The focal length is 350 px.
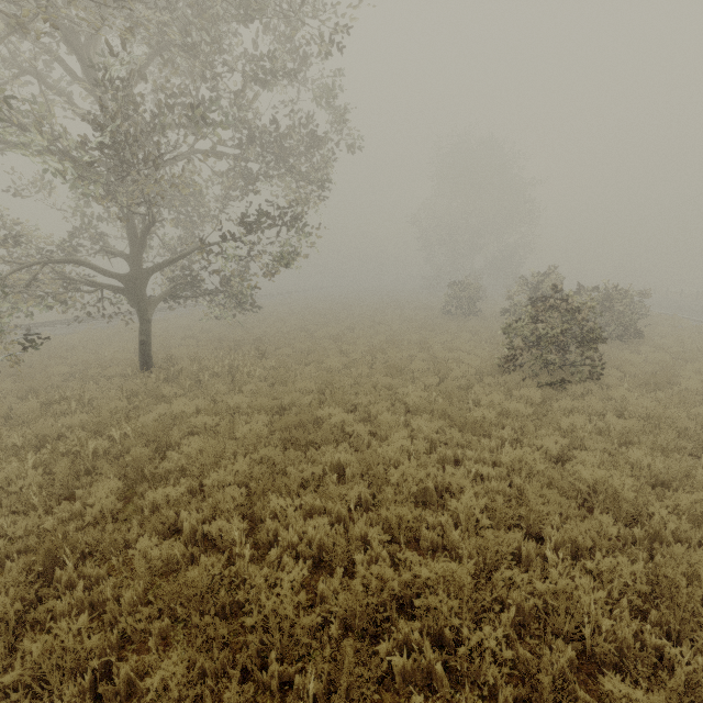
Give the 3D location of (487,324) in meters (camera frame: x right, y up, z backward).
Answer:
(8.25, 1.64, -21.38)

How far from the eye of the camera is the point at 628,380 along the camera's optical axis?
36.9 ft

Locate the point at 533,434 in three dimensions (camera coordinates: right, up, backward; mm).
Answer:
(3758, -1714, -7266)

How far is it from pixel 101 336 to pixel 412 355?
17.5 metres

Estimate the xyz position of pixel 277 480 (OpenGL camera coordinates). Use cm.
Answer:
(-122, -212, -576)

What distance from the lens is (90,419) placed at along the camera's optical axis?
8398 millimetres

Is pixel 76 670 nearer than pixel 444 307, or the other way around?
pixel 76 670

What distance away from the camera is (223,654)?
3.41m

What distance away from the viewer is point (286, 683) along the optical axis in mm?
3354

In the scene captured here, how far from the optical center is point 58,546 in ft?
14.6

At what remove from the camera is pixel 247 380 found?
1145cm

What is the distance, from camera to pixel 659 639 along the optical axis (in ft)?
11.1

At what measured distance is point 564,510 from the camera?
523 cm

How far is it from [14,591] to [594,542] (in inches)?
276

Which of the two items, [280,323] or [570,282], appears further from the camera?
[570,282]

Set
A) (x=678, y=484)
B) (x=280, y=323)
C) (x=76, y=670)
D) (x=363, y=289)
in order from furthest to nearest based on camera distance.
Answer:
1. (x=363, y=289)
2. (x=280, y=323)
3. (x=678, y=484)
4. (x=76, y=670)

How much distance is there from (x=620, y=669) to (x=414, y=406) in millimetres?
6080

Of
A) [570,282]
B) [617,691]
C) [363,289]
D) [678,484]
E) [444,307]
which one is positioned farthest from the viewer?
[570,282]

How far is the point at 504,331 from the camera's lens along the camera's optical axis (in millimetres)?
11258

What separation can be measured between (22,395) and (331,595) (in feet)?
39.9

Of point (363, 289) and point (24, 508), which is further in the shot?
point (363, 289)
